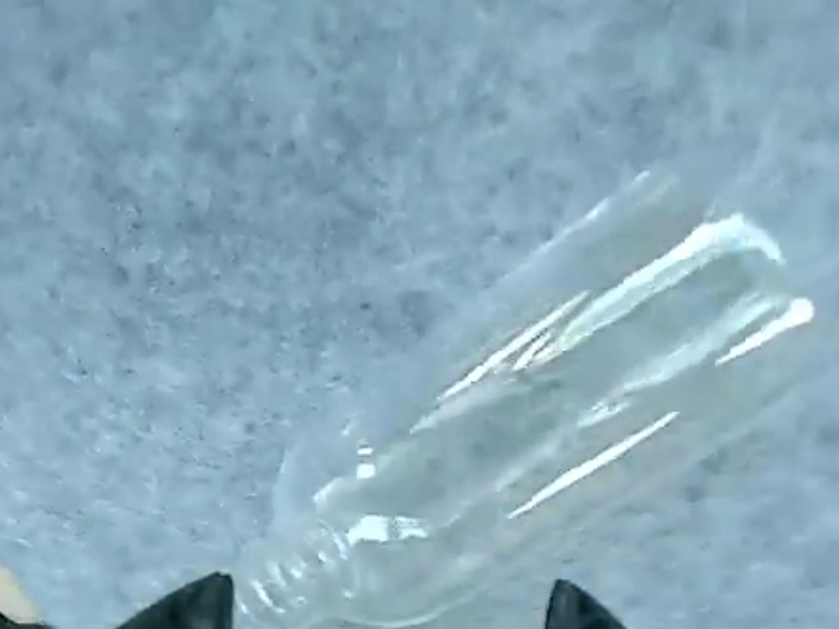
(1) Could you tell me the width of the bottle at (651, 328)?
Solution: 5.1 cm
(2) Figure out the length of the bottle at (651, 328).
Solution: 13.2 cm
